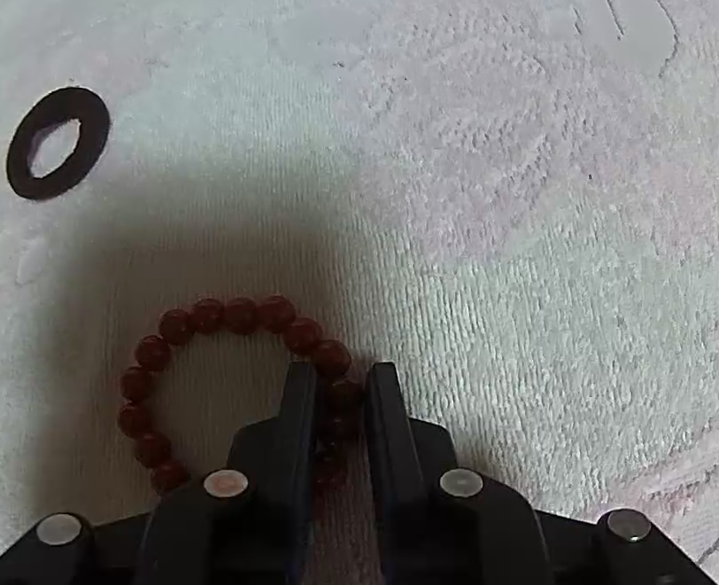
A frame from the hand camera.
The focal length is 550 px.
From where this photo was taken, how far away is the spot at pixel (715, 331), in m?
0.126 m
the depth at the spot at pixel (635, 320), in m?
0.130 m
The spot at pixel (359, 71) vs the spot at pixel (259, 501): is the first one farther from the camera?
yes
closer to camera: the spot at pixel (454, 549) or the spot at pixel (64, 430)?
the spot at pixel (454, 549)
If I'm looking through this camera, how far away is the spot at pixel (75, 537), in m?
0.067 m
